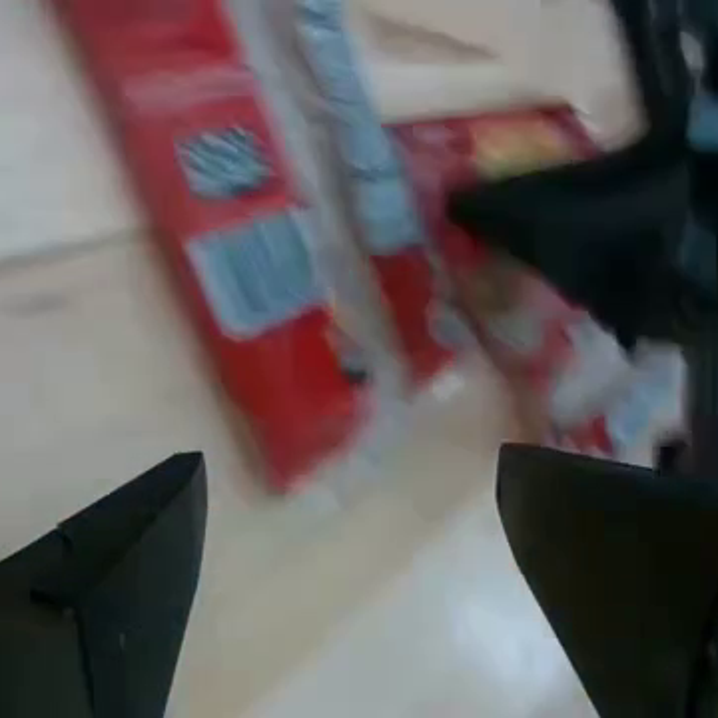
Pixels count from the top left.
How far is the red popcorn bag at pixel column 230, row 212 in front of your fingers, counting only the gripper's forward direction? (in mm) ~78mm.
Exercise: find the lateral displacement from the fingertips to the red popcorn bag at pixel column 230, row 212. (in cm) Left by 2.6cm.
